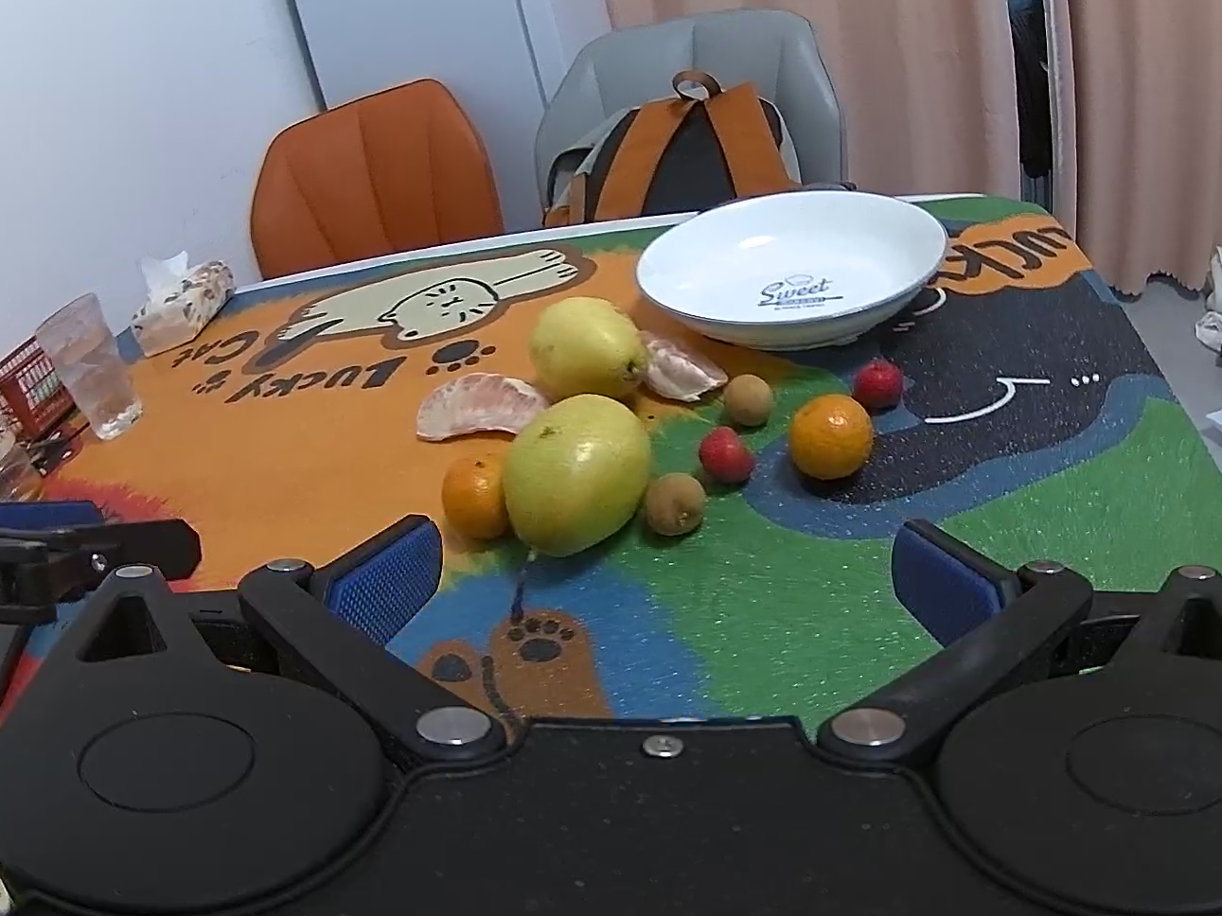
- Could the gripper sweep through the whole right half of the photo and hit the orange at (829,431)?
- yes
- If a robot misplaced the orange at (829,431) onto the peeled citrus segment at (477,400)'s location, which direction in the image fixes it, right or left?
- right
